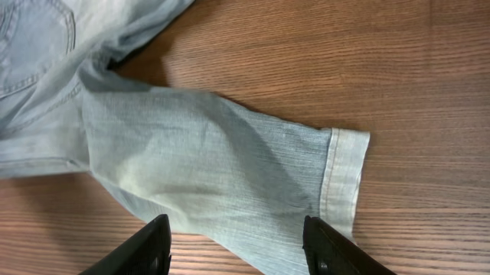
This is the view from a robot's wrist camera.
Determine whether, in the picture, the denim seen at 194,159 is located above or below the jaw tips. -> above
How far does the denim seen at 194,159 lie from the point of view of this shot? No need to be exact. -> 11 in
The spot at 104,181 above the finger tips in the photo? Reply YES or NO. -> YES
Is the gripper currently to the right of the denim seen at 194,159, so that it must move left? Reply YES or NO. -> YES
